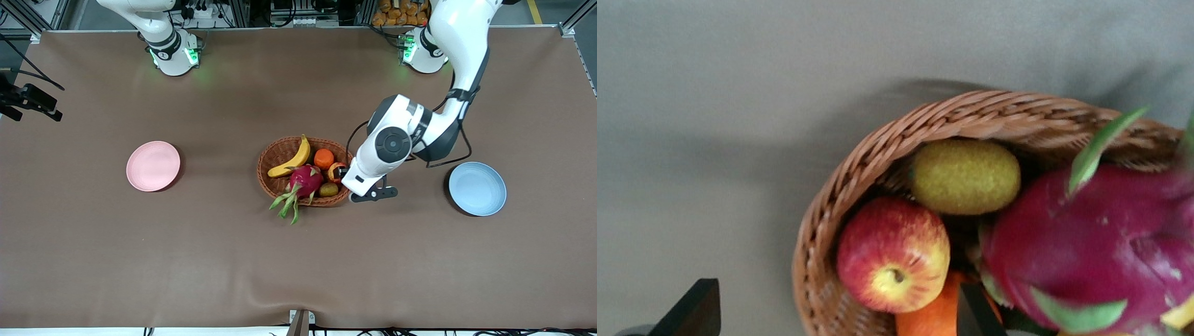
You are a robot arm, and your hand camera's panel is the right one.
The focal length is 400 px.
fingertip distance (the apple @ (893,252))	7.3 centimeters.
